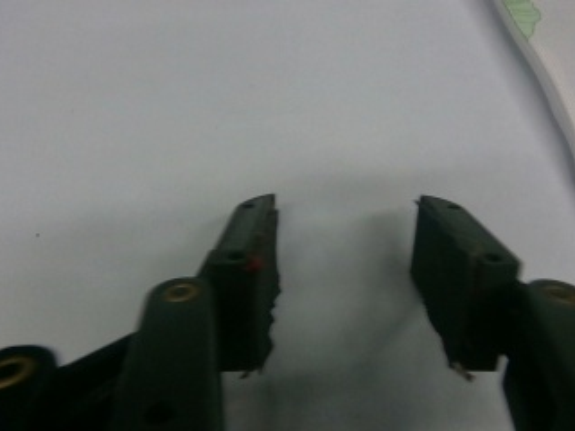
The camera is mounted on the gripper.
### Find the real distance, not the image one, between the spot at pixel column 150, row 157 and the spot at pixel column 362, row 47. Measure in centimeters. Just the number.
8.9

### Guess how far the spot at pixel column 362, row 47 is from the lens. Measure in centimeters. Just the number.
14.9

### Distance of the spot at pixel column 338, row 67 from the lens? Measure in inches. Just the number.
5.7

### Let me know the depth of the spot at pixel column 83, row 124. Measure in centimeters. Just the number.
14.2

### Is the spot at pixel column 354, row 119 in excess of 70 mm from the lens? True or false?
true

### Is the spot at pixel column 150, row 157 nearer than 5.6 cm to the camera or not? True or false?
false

